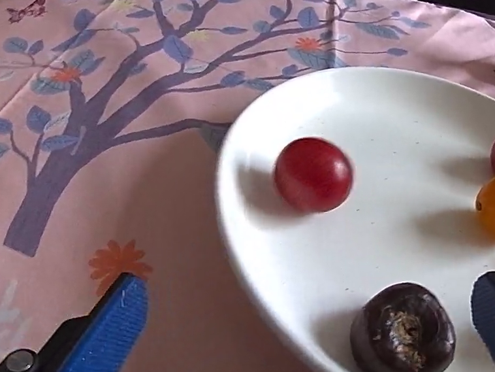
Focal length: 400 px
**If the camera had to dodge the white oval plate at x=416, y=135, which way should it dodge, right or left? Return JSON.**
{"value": "left"}

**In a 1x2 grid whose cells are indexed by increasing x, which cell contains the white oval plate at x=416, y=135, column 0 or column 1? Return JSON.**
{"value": "column 1"}

